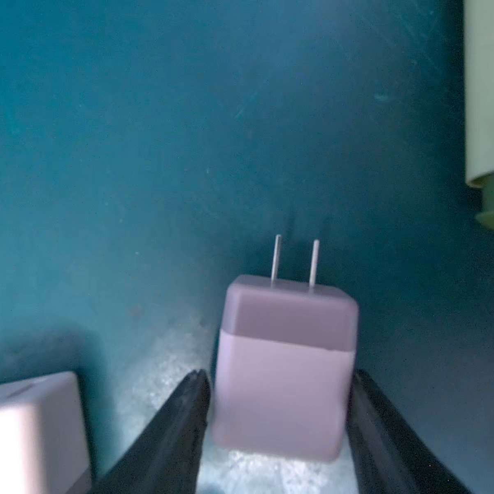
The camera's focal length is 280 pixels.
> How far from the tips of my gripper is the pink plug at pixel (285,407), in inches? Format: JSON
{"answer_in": 0.6}
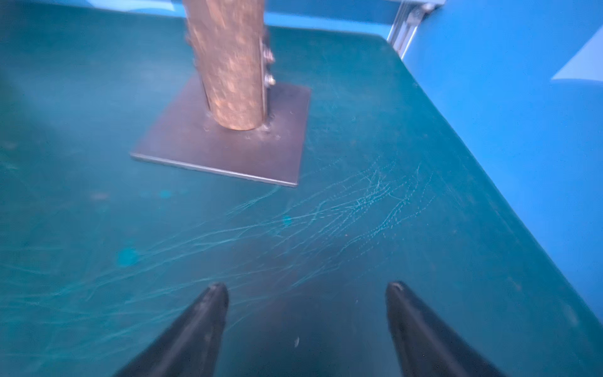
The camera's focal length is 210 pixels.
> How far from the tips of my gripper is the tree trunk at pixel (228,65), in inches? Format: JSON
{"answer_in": 6.6}
